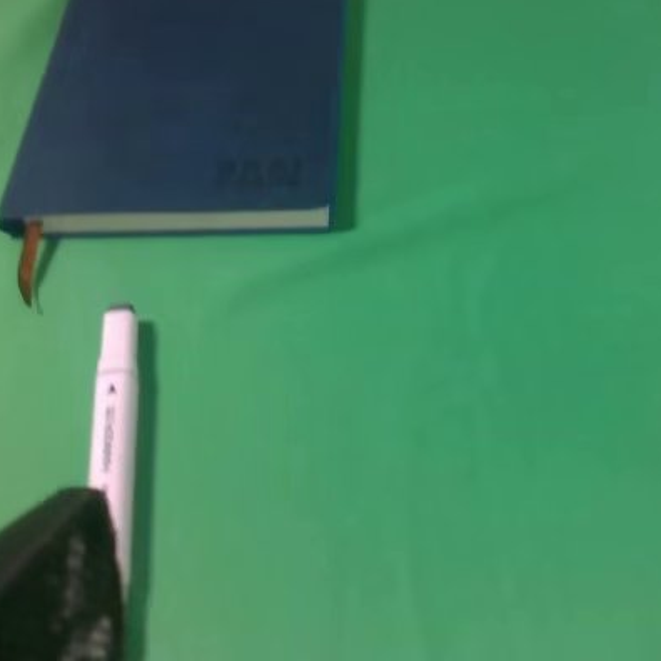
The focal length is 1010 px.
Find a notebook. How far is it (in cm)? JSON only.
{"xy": [187, 117], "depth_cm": 52.2}
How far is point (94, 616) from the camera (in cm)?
10.6
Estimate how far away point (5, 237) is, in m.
0.493
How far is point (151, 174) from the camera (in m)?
0.497
